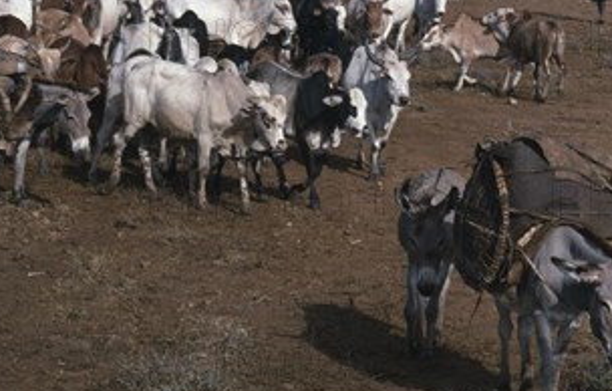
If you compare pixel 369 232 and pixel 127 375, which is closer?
pixel 127 375

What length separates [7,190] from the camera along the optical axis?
16114mm

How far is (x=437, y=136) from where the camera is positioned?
20396 mm

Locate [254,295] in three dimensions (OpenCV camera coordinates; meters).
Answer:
(-0.46, 0.89, 13.48)

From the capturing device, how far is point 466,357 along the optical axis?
476 inches

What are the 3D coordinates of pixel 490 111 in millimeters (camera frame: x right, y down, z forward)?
(2729, -1238, 22322)

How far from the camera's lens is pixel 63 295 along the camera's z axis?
13.2m

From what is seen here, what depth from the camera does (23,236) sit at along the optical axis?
14.8m

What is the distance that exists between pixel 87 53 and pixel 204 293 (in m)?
4.62

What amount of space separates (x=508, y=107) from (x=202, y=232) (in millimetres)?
8658

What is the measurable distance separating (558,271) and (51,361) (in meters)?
4.07

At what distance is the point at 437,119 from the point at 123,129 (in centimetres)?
660

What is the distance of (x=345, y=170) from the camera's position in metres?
18.3

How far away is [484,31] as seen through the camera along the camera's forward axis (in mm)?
24047

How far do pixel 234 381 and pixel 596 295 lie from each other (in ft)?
9.85

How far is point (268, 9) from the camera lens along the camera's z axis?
22829 millimetres

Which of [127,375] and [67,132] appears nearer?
[127,375]

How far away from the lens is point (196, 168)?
635 inches

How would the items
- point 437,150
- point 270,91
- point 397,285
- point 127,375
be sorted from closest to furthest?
point 127,375 → point 397,285 → point 270,91 → point 437,150

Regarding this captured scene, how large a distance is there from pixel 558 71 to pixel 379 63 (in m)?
6.84

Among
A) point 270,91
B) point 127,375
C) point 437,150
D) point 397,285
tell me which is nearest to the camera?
point 127,375

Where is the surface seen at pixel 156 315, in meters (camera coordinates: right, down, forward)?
(-1.27, 1.02, 12.80)

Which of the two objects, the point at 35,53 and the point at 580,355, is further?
the point at 35,53
